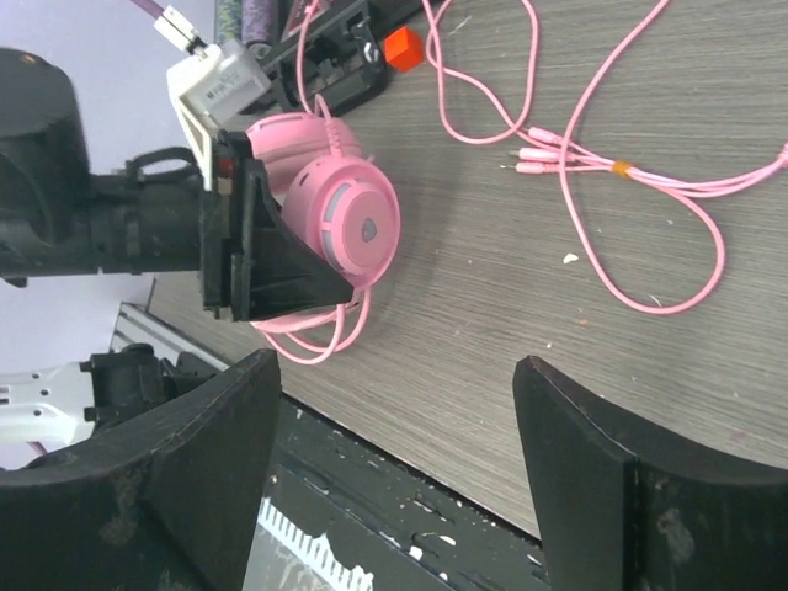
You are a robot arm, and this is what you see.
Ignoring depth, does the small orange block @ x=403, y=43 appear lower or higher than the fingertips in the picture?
higher
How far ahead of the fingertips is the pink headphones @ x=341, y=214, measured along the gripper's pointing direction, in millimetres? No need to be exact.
about 191 mm
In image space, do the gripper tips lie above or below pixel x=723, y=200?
below
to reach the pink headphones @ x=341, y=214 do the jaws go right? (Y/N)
N
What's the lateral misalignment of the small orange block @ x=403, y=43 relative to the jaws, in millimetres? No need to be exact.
right 2 mm
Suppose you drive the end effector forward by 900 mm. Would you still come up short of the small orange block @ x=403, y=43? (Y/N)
N
